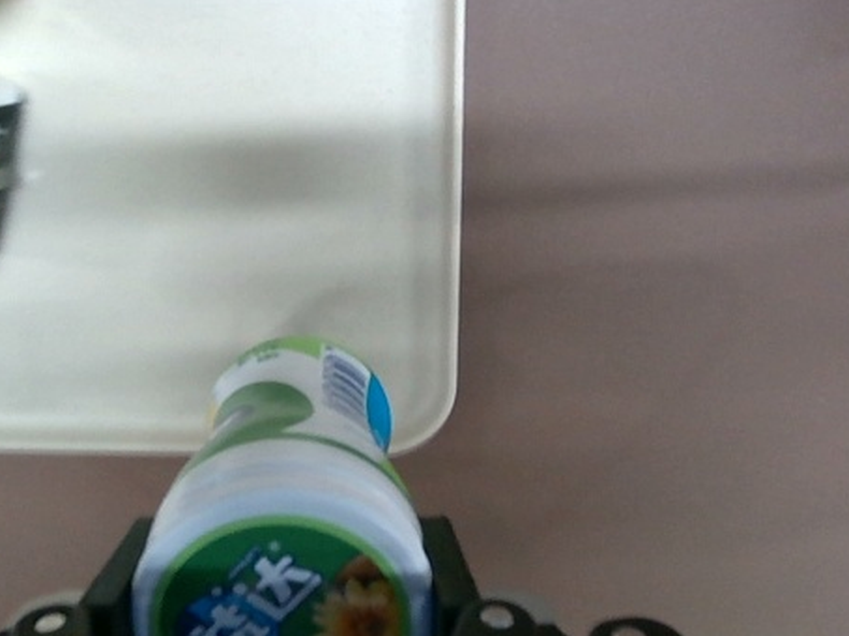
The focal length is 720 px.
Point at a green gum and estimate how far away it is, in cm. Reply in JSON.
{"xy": [283, 586], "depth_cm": 12.6}
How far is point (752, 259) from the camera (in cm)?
28.3
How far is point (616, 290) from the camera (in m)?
0.291
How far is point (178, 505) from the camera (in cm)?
13.2
